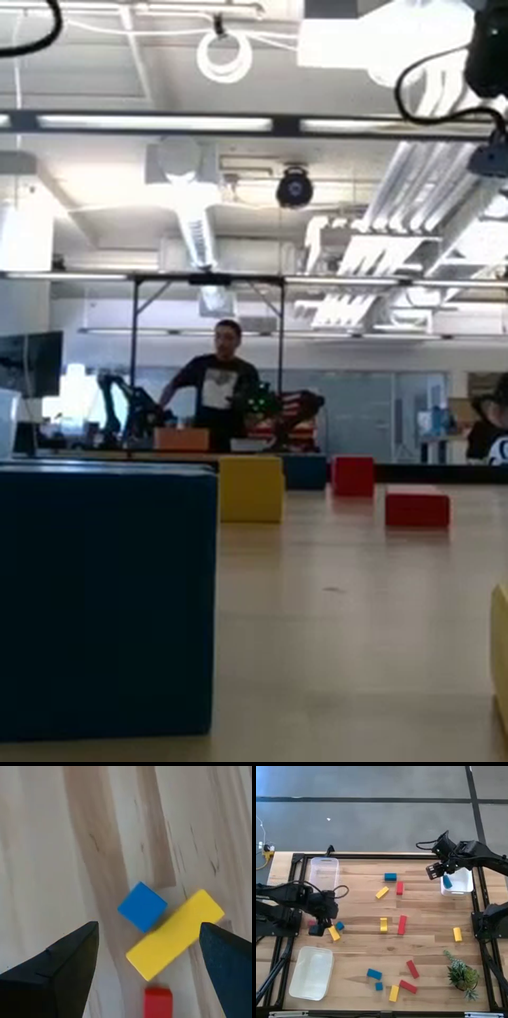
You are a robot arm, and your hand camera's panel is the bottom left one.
- How far does point x=40, y=944 lie from the point of view of this shot?
A) 0.452 metres
B) 0.218 metres
- B)
- How far does point x=201, y=867 lie from the point of view of this shot?
A) 0.213 metres
B) 0.422 metres
- A)
- How far does the red block @ x=157, y=1001 lie from the point of view of this shot?
A) 0.119 metres
B) 0.335 metres
C) 0.199 metres
- C)
- How far does the blue cube @ x=142, y=907 lie from the point of view of this shot?
A) 0.186 metres
B) 0.344 metres
- A)
- How far does the yellow bar @ x=174, y=934 lie from the point of view of this shot?
A) 0.099 metres
B) 0.195 metres
- B)
- How far does point x=117, y=928 lie from the point of view of this shot?
A) 0.447 metres
B) 0.310 metres
C) 0.214 metres
- C)
- Does point x=9, y=875 lie beyond 0.1 metres of the camera?
A) No
B) Yes
- B)
- Quick one: depth of point x=66, y=978?
A) 0.064 metres
B) 0.120 metres
- A)
